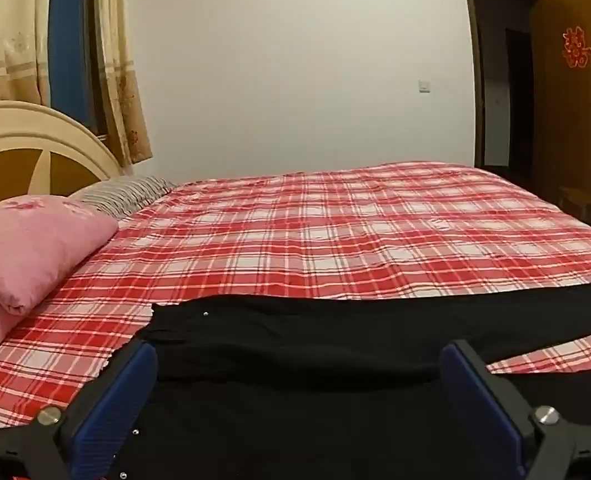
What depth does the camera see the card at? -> This image doesn't seem to have a card in it.
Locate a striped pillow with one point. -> (123, 193)
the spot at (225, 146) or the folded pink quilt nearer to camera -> the folded pink quilt
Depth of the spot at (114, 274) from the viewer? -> ~667 mm
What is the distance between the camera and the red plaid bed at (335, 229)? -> ~819 mm
